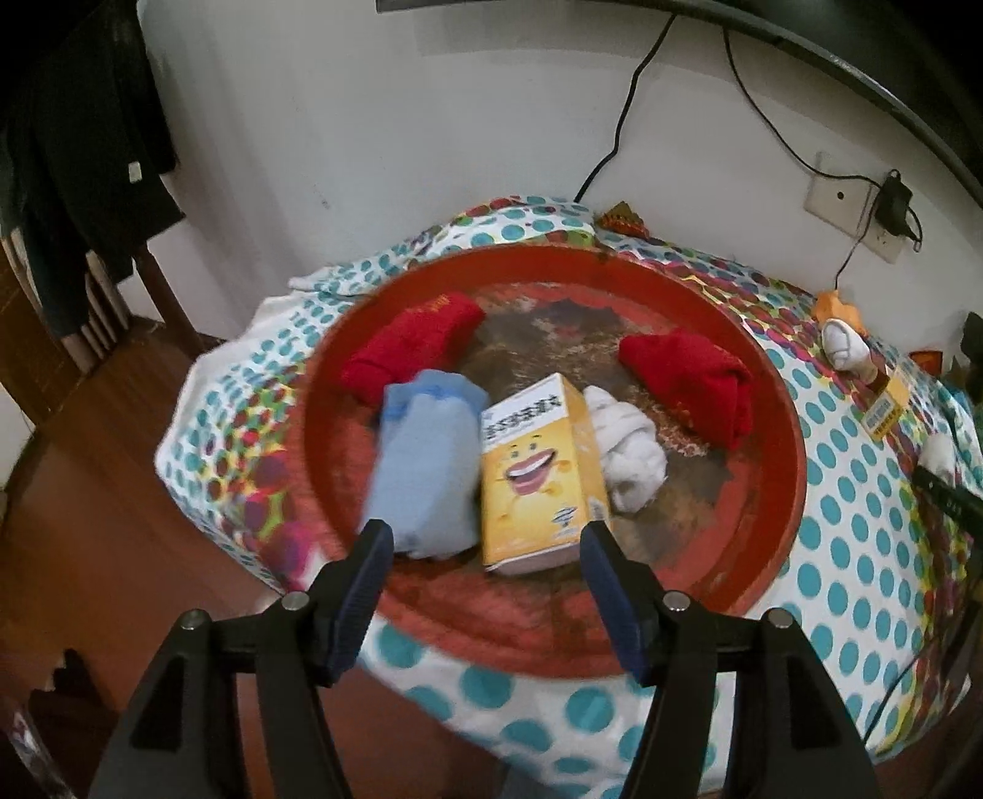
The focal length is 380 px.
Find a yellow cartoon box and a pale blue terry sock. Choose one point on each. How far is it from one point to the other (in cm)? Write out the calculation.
Yellow cartoon box: pixel (540, 461), depth ≈ 16.7 cm
Pale blue terry sock: pixel (428, 464), depth ≈ 16.9 cm
Difference in the image plane ≈ 5.0 cm
Depth difference = 16.9 - 16.7 = 0.2 cm
Distance = sqrt(difference in the image plane^2 + depth difference^2) = sqrt(5.0^2 + 0.2^2) = 5.0 cm
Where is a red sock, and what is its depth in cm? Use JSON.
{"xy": [431, 334], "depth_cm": 22.5}
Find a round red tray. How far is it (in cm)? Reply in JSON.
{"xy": [714, 533], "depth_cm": 18.4}
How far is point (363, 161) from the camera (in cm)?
46.7
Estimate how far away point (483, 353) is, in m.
0.275
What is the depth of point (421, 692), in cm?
14.6
